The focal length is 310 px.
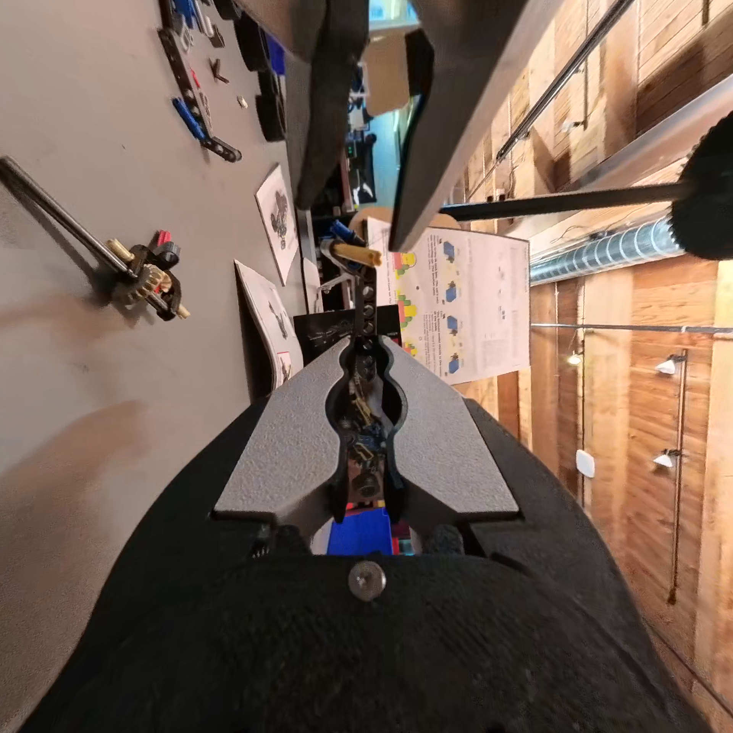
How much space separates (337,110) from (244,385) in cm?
19.0

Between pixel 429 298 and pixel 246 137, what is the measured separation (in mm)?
352

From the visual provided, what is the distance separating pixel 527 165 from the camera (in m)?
4.506

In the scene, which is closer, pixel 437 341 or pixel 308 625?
pixel 308 625

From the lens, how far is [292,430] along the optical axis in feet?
0.272

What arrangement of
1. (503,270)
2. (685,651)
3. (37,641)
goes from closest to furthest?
1. (37,641)
2. (503,270)
3. (685,651)

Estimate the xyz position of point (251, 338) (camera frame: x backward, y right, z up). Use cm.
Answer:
(-26.1, -9.8, 2.4)

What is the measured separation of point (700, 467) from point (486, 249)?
3.418 meters

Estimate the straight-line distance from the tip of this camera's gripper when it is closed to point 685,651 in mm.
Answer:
4790

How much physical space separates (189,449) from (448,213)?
0.913 metres

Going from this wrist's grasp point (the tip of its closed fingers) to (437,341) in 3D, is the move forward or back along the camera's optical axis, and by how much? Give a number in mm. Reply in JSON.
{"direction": "forward", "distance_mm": 408}

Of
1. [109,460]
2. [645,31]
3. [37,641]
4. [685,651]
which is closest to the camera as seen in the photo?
[37,641]

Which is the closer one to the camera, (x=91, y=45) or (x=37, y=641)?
(x=37, y=641)

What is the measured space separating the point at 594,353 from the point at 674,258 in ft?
3.305

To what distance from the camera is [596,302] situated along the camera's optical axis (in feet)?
10.268

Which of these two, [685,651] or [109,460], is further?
[685,651]

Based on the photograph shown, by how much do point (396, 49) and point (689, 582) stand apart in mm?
4692

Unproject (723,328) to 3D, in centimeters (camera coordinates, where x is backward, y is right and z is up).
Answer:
(-184.8, 214.6, 23.1)

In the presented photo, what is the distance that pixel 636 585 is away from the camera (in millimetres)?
3394

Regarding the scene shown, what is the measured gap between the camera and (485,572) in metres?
0.051

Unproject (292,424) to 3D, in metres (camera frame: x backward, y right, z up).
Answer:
(-0.084, -0.020, -0.016)

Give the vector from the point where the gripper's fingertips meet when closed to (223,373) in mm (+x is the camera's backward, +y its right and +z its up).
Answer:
(-55, -97, -19)

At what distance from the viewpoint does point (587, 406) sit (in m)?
3.334

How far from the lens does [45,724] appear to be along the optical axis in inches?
1.55

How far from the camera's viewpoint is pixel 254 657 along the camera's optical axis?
42mm

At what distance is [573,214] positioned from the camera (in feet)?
9.737

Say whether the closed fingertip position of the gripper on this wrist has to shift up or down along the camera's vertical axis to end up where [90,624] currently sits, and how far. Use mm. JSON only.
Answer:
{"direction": "down", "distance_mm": 55}
